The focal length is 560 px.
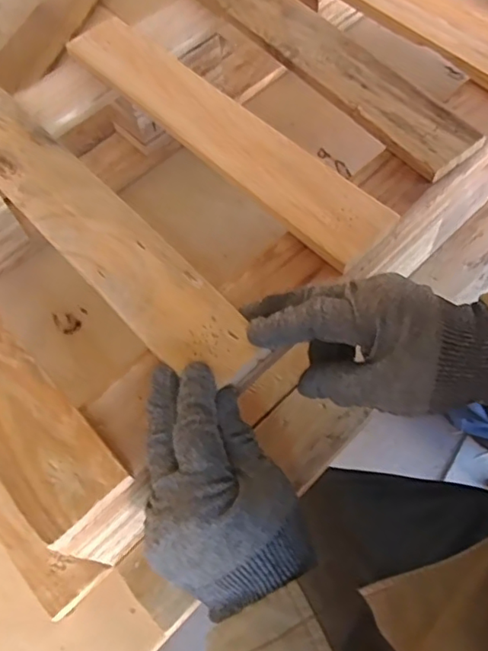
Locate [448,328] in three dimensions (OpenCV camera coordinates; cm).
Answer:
(12.2, 0.1, 32.9)

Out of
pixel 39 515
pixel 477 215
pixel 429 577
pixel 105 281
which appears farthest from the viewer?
pixel 477 215

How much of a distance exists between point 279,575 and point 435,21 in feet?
1.595

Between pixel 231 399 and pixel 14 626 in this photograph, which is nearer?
pixel 231 399

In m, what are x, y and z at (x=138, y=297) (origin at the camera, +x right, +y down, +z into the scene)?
(-0.072, -0.020, 0.384)

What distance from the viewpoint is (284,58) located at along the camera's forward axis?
49.3 cm

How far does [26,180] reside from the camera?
0.437 m

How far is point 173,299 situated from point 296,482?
0.586ft

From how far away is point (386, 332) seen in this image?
0.324 m

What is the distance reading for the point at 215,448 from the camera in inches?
12.44

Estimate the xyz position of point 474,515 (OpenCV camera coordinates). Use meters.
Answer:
(0.200, 0.163, 0.487)

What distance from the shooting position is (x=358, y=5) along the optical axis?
52.3cm

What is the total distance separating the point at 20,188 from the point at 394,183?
0.973 feet

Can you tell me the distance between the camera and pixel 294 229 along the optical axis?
0.414m

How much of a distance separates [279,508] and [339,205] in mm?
222

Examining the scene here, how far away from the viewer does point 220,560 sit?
11.70 inches

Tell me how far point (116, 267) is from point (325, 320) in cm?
15.9

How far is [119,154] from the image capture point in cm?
60.0

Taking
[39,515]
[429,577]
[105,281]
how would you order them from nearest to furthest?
[39,515] → [105,281] → [429,577]

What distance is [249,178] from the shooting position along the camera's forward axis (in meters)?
0.429

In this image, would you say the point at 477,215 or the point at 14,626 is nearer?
the point at 14,626

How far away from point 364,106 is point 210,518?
34.9 centimetres
